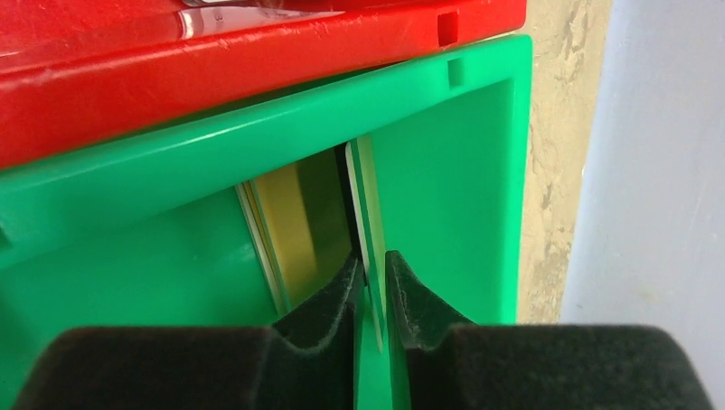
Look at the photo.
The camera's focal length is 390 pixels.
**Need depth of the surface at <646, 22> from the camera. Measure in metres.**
0.323 metres

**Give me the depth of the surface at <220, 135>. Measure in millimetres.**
61 millimetres

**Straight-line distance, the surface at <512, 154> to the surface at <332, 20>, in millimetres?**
72 millimetres

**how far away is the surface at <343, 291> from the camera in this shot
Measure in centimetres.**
9.9 centimetres

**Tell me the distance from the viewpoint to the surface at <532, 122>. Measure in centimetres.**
27.8 centimetres

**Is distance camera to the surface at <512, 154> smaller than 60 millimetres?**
Nope

